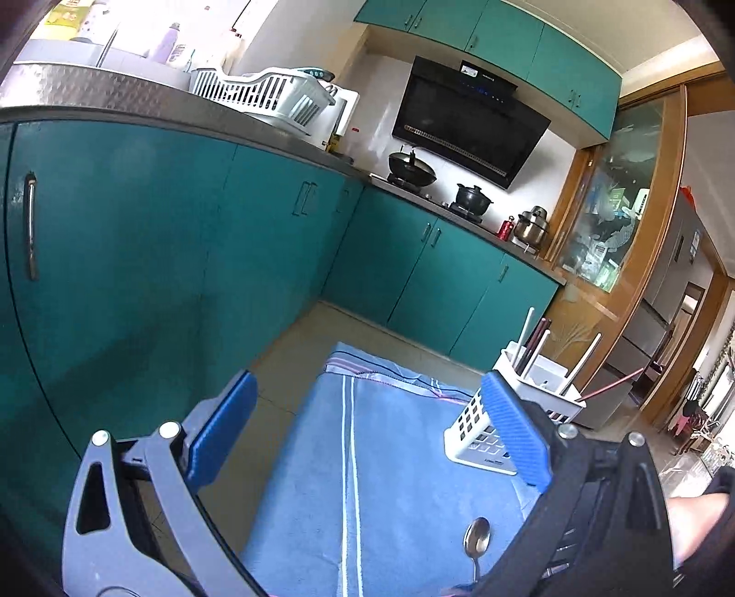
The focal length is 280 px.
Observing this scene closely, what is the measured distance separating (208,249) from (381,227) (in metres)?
1.135

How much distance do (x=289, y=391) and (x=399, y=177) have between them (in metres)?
1.298

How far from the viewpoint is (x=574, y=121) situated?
120.0 centimetres

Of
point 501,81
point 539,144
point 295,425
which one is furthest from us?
point 539,144

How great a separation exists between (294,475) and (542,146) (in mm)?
2331

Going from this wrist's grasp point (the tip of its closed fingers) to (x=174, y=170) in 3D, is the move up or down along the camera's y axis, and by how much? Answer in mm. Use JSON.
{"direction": "up", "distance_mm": 195}

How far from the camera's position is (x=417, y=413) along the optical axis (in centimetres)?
39.5

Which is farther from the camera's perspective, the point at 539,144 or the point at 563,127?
the point at 539,144

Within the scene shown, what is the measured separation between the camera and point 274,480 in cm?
22.7

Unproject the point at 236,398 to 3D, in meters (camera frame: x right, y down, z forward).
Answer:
(-0.047, 0.039, 0.089)

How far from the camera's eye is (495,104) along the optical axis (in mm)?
1285

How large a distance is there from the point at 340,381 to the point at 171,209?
35.1 cm

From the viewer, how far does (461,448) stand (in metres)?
0.321

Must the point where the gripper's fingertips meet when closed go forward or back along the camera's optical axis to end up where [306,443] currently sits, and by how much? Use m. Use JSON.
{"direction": "forward", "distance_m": 0.150}

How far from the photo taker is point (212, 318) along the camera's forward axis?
556 millimetres

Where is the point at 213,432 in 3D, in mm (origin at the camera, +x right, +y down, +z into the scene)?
(-48, 44, 70)

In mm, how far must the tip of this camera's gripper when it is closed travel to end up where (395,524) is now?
225

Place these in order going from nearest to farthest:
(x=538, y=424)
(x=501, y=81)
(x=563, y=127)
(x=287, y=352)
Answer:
1. (x=538, y=424)
2. (x=287, y=352)
3. (x=501, y=81)
4. (x=563, y=127)

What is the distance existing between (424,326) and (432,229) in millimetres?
562

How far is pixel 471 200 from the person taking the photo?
5.102 feet

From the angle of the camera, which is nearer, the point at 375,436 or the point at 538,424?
the point at 538,424

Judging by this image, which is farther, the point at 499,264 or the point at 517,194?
the point at 517,194

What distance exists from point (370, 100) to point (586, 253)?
177.8cm

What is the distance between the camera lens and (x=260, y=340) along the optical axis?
94.3 cm

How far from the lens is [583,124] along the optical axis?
3.830 feet

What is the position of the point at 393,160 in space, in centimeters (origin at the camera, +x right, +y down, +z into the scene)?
(15.6, -77.4, 154.6)

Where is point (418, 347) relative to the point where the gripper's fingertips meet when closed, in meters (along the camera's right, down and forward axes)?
(0.310, 0.303, 1.539)
